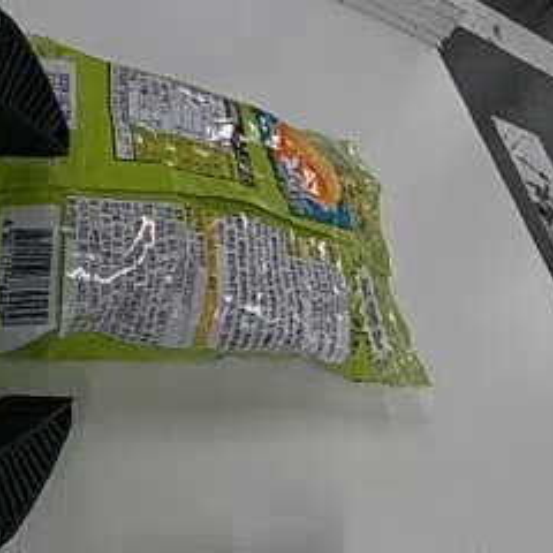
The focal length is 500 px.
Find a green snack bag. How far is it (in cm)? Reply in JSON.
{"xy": [178, 245], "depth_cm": 18.8}
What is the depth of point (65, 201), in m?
0.177
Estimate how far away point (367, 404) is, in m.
0.265
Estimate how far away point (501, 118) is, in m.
2.647
